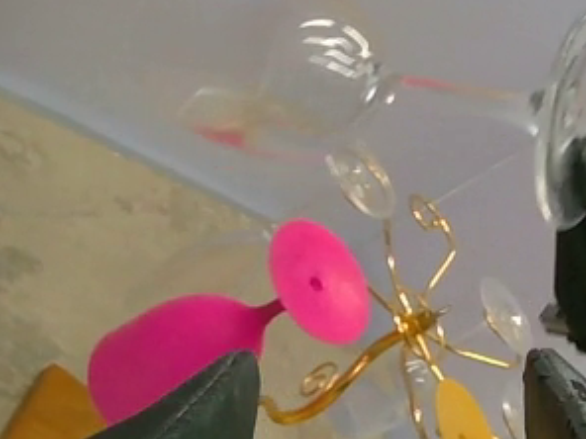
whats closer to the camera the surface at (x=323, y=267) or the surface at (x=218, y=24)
Going with the surface at (x=323, y=267).
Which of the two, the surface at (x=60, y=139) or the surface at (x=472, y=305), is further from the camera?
The surface at (x=472, y=305).
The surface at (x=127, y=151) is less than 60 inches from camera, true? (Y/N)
Y
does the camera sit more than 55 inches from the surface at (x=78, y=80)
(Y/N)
N
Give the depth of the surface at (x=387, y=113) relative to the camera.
38.8 inches.
